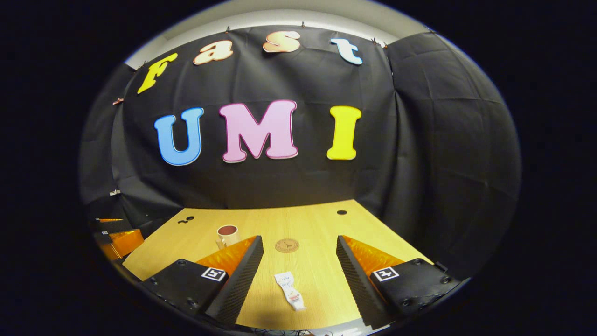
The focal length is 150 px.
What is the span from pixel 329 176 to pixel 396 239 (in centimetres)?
50.2

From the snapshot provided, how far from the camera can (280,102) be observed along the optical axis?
0.633 meters

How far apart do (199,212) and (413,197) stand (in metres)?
1.243

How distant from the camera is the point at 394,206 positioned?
2.383 feet

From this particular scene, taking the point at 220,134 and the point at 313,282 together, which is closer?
the point at 313,282

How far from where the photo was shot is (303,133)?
27.76 inches

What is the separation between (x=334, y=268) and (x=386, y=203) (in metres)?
0.629

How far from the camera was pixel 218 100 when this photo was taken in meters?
0.561

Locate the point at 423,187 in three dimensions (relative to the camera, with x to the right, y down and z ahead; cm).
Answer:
(63.9, 9.2, 57.2)

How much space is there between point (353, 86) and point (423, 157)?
577 millimetres

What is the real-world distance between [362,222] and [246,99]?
0.835 m

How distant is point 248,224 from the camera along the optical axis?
659 mm

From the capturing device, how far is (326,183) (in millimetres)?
813

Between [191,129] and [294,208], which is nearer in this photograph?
[191,129]

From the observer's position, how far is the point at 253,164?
706 millimetres

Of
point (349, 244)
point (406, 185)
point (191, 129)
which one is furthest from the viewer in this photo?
point (406, 185)

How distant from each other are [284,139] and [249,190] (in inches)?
13.81

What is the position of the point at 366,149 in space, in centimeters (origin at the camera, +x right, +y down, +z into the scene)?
(38.3, -14.5, 78.1)

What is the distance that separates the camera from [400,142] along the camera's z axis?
0.706m

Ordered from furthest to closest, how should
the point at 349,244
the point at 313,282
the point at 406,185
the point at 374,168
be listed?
the point at 374,168
the point at 406,185
the point at 313,282
the point at 349,244

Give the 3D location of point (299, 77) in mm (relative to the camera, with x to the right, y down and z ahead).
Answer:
(3, -534, 610)

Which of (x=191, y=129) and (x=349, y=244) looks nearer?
(x=349, y=244)

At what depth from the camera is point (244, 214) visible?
759 millimetres
